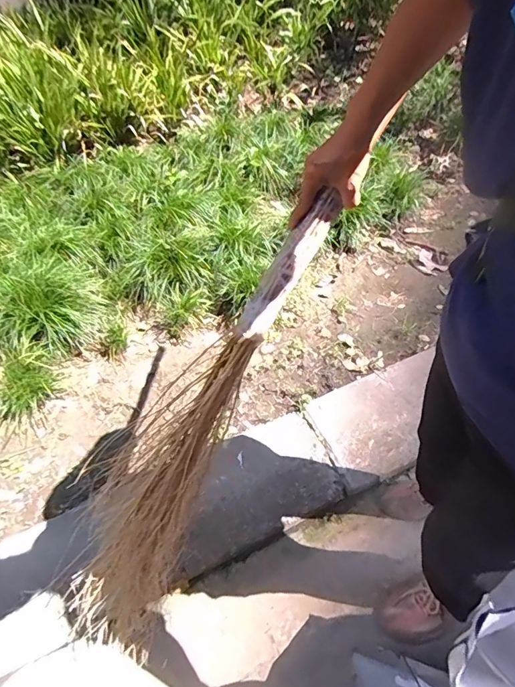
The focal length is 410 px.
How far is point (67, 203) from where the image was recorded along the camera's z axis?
7.067 feet

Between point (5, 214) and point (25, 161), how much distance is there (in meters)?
0.520

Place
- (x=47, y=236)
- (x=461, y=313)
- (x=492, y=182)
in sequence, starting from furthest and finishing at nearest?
(x=47, y=236) → (x=461, y=313) → (x=492, y=182)

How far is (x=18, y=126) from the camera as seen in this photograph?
7.588 feet

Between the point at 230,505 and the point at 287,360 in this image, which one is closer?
the point at 230,505

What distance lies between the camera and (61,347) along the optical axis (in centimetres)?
156.9

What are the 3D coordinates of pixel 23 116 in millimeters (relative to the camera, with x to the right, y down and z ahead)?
(-1329, -1289, 2329)

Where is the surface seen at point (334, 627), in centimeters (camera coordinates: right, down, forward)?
(19.3, 71.0, 102.6)

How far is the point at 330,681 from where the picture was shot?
0.955m

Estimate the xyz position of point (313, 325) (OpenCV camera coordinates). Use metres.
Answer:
(0.228, -0.076, 1.687)

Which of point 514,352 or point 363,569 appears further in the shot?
point 363,569

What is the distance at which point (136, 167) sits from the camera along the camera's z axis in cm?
243.8

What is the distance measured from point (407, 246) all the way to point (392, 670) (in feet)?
5.374

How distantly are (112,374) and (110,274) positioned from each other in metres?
0.548

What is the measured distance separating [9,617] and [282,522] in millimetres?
739

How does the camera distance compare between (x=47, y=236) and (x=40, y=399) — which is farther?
(x=47, y=236)

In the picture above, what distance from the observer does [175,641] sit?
1029 millimetres

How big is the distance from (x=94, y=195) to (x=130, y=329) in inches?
35.36

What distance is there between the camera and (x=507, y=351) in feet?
1.132

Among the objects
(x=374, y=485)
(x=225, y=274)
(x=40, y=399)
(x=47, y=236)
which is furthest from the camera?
(x=47, y=236)

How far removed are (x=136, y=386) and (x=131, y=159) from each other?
164.3 cm

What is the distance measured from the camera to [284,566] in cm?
113.5

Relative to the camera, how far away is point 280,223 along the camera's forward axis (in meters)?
1.904
